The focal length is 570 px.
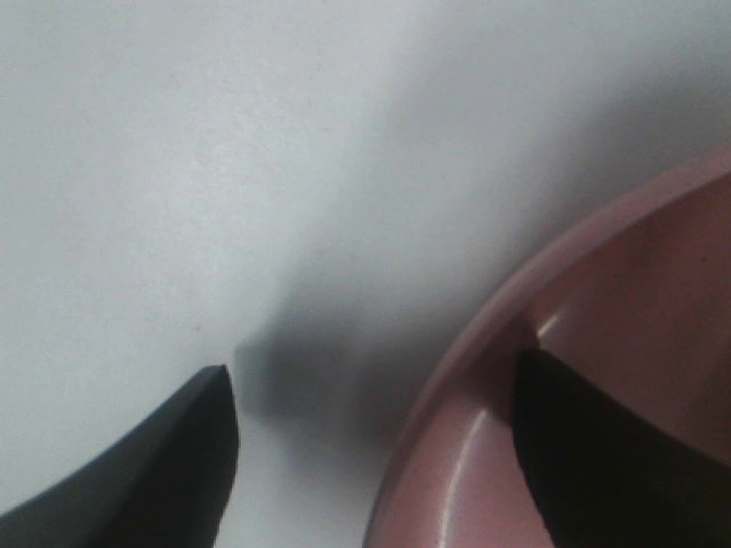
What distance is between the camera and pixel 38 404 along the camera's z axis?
0.133 m

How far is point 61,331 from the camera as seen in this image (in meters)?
0.129

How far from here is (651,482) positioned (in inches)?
2.84

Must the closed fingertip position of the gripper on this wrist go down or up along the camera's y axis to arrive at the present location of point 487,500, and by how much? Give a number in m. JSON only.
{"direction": "down", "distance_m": 0.023}

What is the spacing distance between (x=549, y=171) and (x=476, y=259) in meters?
0.023

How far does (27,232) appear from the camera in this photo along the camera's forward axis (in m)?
0.124

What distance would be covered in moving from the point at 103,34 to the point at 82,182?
30 mm

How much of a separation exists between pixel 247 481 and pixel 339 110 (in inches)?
3.44

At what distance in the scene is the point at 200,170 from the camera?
11.9 centimetres

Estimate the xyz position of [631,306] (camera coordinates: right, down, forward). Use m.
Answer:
(0.053, 0.011, 0.115)

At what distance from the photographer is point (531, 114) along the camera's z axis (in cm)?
11.3

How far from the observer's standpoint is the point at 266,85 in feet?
0.377

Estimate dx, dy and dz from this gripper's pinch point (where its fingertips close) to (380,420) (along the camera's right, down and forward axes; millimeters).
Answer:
(3, 7, 9)

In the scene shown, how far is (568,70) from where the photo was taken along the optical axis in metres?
0.111

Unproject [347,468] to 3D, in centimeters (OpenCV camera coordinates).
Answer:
(-0.4, 5.0, 13.2)

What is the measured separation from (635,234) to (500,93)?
0.038m

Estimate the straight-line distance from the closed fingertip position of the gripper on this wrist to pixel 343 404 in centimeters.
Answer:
1.0

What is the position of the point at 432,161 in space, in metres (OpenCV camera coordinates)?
(0.014, -0.019, 0.116)

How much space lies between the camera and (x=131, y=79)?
11.6 cm

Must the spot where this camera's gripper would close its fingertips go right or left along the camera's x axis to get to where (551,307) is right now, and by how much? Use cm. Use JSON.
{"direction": "right", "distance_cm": 3.7}

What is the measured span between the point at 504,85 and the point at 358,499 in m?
0.097

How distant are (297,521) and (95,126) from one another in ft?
0.326
